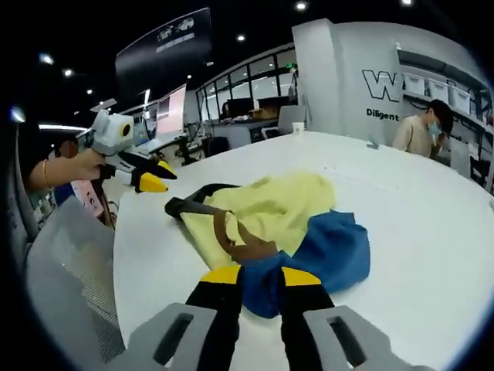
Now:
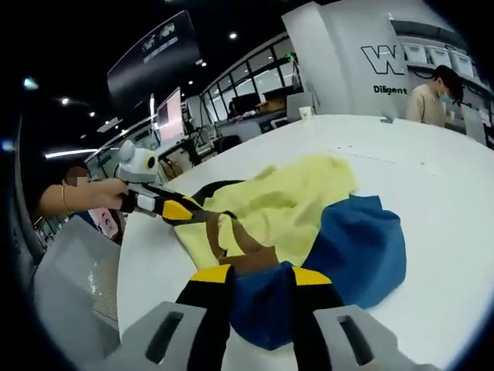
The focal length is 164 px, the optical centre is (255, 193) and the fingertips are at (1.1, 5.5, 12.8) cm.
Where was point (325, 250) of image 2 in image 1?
[310, 248]
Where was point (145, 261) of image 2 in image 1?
[145, 246]
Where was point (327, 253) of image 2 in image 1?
[311, 251]
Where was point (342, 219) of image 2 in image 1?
[323, 227]
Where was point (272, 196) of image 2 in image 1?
[266, 203]
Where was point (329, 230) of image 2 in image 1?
[313, 234]
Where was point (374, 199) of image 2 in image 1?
[349, 215]
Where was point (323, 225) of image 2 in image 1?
[309, 230]
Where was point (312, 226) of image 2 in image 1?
[300, 230]
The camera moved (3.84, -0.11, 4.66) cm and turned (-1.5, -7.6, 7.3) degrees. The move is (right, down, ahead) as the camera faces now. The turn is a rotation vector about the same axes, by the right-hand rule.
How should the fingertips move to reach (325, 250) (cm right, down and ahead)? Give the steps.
Match in image 1: (310, 248)
Lens distortion: noticeable, but triangulation still works here
Corrected for the turn = (310, 248) rotated by (1.5, 7.6, -7.3) degrees = (342, 237)
Parallax in x = 342 − 325 = 17 px
Pixels from centre = 342 − 255 = 87 px
Depth = (focal length × move right − pixels from centre × move ahead) / parallax = (164 × 3.84 − 87 × 4.66) / 17 = (629.76 − 405.42) / 17 = 224.34 / 17 = 13.2 cm
Right of the camera ≈ 6.3 cm
Down from the camera ≈ 5.1 cm
From the fingertips = (right, down, depth) − fingertips = (6.3, 5.1, 13.2) − (1.1, 5.5, 12.8) = (5.2, -0.4, 0.4) cm
Between the fingers? no
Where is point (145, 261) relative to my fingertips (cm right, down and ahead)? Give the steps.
Match in image 1: (145, 246)
Lens distortion: too large to triangulate
Depth ≈ 22.4 cm
Right of the camera ≈ -19.6 cm
Down from the camera ≈ 12.1 cm
From the fingertips = (right, down, depth) − fingertips = (-19.6, 12.1, 22.4) − (1.1, 5.5, 12.8) = (-20.7, 6.6, 9.6) cm
Between the fingers? no
